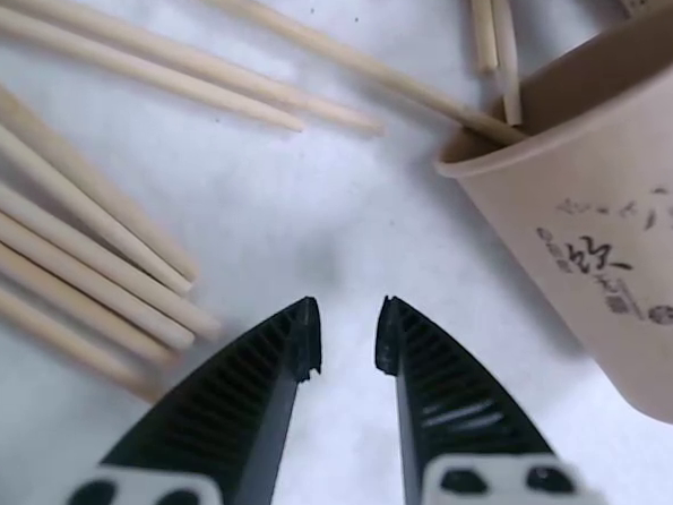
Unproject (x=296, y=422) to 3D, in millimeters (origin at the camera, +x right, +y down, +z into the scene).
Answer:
(-11, 49, 146)

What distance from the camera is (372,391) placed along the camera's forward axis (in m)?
0.15

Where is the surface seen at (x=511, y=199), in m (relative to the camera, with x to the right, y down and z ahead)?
(0.039, -0.012, 0.112)

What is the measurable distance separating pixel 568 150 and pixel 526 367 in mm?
98

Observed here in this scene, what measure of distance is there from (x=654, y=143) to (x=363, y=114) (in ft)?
0.29

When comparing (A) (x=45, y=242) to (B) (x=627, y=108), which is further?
(A) (x=45, y=242)

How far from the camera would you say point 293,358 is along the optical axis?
118mm

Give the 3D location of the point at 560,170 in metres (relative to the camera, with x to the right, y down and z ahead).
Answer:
(0.043, -0.016, 0.097)

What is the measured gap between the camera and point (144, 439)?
8.9 cm

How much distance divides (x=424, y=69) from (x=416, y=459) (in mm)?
125

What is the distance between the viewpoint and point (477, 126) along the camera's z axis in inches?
6.39

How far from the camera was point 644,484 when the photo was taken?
0.18 metres

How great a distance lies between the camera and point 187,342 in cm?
13.9

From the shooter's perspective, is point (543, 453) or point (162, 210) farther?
point (162, 210)

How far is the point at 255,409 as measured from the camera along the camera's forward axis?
97 mm

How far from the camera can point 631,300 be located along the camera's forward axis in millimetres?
109

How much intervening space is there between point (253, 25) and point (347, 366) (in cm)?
10.5

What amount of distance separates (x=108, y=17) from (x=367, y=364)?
0.12 meters

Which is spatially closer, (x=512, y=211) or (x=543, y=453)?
(x=543, y=453)

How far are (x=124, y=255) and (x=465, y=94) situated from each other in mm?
115

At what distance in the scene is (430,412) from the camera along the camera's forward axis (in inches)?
3.57
